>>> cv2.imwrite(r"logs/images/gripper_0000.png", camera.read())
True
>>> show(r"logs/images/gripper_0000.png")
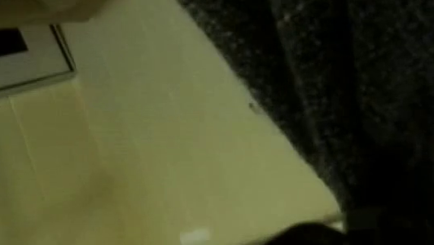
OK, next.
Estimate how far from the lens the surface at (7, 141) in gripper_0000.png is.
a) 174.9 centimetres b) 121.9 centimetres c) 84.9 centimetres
b)
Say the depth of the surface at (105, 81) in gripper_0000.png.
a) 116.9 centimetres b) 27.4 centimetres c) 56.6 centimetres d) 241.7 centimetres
a)
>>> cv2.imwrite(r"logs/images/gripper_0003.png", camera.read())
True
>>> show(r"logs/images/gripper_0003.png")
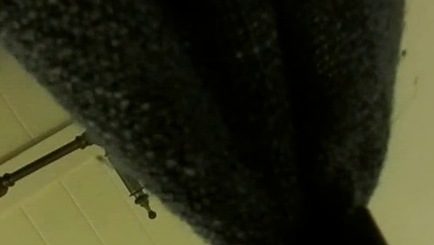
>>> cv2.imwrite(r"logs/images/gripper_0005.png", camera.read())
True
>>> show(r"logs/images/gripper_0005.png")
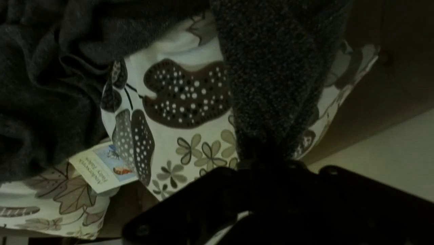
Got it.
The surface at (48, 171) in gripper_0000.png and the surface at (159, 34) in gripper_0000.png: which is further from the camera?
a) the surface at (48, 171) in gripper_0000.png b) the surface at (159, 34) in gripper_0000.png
a)
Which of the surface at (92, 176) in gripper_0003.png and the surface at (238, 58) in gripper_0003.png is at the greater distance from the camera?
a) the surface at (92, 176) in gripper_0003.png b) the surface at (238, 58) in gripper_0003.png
a)
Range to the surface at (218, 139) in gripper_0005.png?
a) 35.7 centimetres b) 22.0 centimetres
a)
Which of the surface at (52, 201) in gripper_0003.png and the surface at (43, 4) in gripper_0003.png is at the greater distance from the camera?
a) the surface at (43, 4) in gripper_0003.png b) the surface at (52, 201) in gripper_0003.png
b)
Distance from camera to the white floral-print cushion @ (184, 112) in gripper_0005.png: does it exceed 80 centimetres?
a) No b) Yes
a)
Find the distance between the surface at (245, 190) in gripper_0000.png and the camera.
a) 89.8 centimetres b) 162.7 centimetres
a)
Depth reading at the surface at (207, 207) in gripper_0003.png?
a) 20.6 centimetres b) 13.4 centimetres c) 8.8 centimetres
b)
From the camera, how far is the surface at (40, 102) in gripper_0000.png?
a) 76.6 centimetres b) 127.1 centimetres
b)
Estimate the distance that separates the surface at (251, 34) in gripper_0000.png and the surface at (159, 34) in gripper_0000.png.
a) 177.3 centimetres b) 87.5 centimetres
b)
